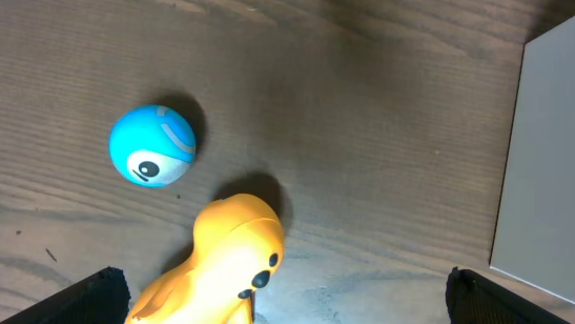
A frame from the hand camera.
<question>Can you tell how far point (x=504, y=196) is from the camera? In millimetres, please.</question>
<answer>273 millimetres</answer>
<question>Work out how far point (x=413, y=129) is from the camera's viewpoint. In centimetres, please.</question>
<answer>28.1 centimetres</answer>
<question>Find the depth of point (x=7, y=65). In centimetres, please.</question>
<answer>28.4 centimetres</answer>
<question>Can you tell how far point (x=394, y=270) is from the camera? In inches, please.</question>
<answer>10.8 inches</answer>
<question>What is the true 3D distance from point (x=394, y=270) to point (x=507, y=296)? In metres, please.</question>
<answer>0.215 metres</answer>
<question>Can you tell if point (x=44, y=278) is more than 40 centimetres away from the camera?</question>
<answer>No</answer>
